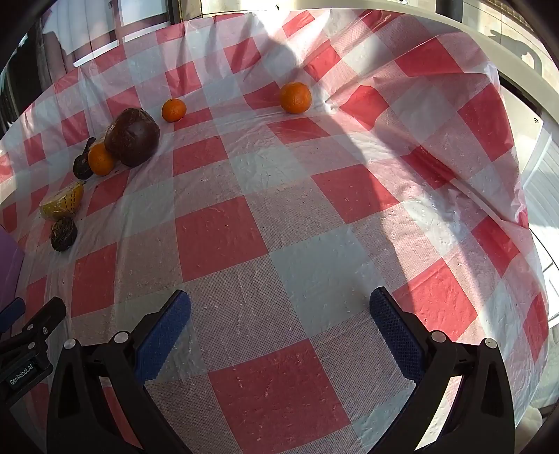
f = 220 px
Q1. I wonder if pixel (339,315) is further away from the camera than pixel (175,135).
A1. no

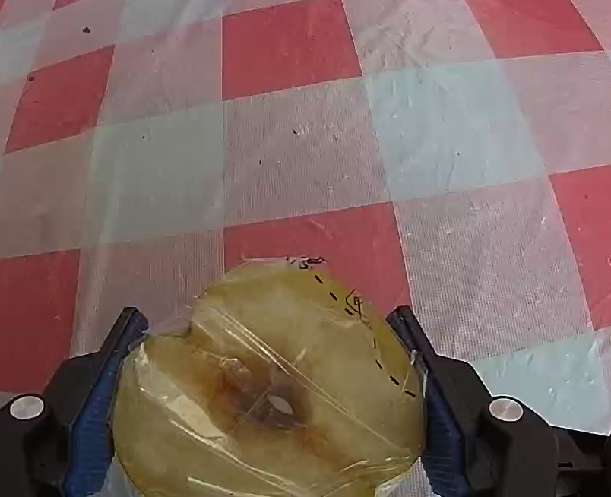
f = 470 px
Q2. I wonder if pixel (2,455) is further away from the camera than pixel (432,150).
A2. no

